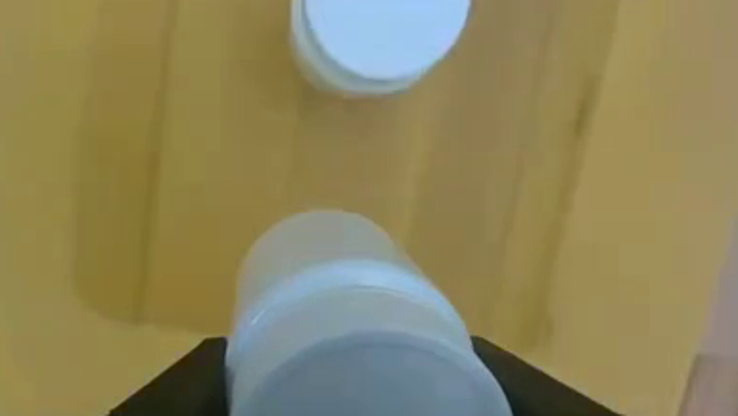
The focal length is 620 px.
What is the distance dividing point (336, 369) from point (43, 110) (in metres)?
0.151

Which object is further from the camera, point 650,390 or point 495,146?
point 495,146

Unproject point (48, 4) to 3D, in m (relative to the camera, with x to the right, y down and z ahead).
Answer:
(-0.089, -0.057, 0.168)

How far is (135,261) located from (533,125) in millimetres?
143

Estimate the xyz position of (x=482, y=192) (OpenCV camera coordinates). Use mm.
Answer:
(38, -5, 221)

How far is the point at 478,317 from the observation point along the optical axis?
22.7 centimetres

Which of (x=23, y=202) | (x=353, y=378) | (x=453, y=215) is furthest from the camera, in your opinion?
(x=453, y=215)

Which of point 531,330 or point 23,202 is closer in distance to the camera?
point 23,202

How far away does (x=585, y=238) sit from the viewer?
0.228 metres

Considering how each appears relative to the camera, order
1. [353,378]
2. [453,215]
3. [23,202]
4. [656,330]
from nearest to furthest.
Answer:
[353,378] → [23,202] → [656,330] → [453,215]

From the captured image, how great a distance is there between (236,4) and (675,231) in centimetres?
16.8

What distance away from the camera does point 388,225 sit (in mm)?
218

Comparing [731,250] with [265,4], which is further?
[731,250]

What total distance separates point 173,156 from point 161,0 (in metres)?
0.049

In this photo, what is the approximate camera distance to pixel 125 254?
207 millimetres

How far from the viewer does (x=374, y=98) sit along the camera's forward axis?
0.694ft

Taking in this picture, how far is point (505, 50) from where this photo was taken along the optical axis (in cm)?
21.5

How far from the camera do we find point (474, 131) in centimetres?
21.8

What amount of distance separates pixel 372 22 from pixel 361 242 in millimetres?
54

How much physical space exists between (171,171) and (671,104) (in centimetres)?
16.9

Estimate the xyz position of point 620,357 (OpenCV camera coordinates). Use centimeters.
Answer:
(7.9, 4.8, 20.8)

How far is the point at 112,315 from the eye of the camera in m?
0.209

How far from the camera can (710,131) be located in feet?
0.749
